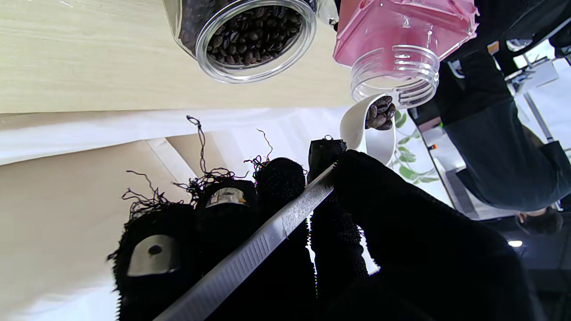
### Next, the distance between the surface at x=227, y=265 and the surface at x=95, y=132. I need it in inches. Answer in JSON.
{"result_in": 18.2}

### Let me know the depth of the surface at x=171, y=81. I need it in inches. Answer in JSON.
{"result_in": 16.5}

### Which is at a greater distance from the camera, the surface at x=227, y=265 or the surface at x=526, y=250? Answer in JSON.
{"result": "surface at x=526, y=250"}

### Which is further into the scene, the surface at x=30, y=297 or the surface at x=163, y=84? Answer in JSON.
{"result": "surface at x=163, y=84"}

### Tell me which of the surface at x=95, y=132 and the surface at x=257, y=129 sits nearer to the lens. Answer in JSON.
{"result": "surface at x=95, y=132"}

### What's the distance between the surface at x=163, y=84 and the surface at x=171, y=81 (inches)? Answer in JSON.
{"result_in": 0.6}

